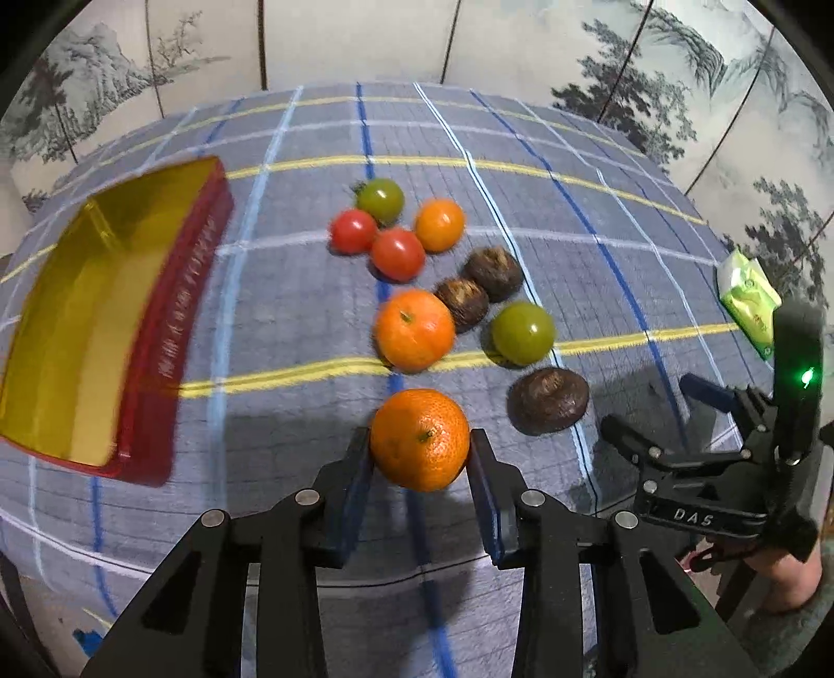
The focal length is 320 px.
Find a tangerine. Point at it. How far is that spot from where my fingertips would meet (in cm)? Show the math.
Where the fingertips would meet: pixel (417, 436), depth ≈ 13.1 cm
Tangerine: pixel (418, 429), depth ≈ 10.5 cm
Ahead = object depth − fingertip depth = 10.5 − 13.1 = -2.6 cm
Right of the fingertips ≈ 0.0 cm
Down from the fingertips ≈ -0.9 cm
Total distance = √(ahead² + right² + down²) = √((-2.6)² + 0.0² + (-0.9)²) = 2.8 cm
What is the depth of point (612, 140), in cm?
47.7
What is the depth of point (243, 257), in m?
0.197
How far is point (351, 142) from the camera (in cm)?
28.6
